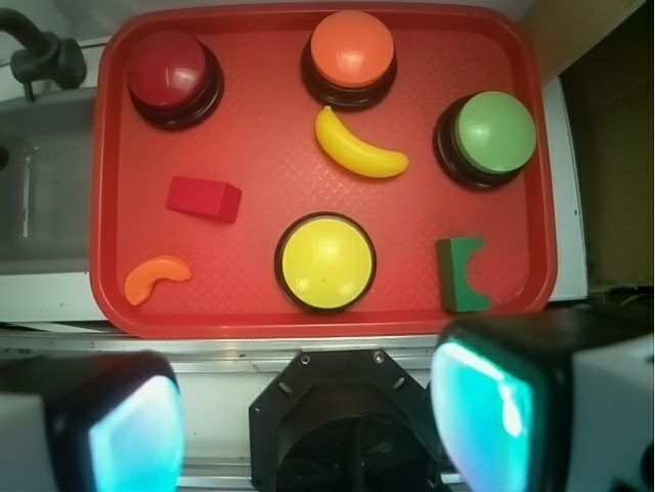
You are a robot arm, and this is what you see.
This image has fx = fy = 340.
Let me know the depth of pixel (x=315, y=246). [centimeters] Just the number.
26.1

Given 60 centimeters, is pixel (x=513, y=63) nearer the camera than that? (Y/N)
Y.

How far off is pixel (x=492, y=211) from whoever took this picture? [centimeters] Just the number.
29.5

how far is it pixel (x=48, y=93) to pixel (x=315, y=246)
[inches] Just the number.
12.2

